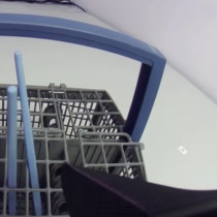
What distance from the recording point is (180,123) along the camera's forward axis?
488mm

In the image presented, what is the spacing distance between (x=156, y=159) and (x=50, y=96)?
0.229 m

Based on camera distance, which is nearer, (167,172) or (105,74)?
(167,172)

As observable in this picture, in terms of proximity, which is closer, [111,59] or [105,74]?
[105,74]

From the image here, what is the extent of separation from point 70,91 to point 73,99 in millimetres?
18

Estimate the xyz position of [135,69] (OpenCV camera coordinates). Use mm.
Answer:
(75, -99, 615)

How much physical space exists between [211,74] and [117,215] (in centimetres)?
64.5

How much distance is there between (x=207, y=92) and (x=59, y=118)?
1.828 feet

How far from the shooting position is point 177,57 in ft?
2.291

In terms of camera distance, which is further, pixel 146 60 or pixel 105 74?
pixel 105 74

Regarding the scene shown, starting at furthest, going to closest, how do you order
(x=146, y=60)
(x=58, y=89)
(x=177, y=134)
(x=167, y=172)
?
(x=177, y=134)
(x=167, y=172)
(x=58, y=89)
(x=146, y=60)

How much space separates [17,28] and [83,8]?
92.4 centimetres

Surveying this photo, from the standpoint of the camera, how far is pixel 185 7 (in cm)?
62.5

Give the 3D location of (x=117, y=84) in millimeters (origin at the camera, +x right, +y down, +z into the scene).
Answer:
(21, -54, 531)

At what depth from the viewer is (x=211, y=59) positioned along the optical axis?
61.4 centimetres

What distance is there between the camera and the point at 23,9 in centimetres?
80.0

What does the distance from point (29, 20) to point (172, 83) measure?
1.790 feet

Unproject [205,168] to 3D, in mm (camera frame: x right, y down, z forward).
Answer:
(188, 106, 405)

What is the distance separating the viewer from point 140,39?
78.3cm

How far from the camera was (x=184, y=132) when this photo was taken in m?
0.467

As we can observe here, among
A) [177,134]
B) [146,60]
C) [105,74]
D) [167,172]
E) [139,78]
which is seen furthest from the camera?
[105,74]

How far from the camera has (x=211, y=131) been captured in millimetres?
504

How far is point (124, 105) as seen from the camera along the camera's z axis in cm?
47.7
